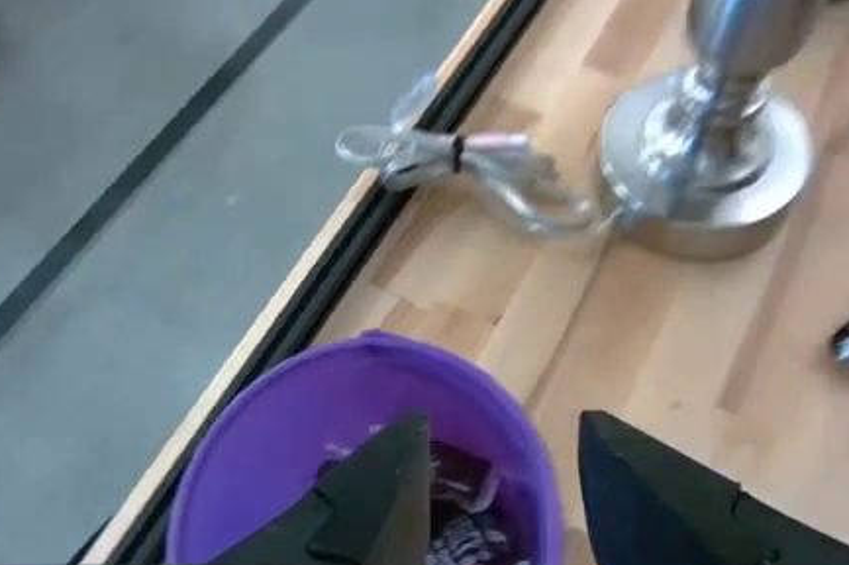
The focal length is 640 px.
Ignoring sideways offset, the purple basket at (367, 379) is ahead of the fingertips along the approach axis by 6.3 in.
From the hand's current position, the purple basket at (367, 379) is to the left.
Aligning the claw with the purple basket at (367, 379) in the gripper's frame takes 1.8 in to the left and 2.5 in down.
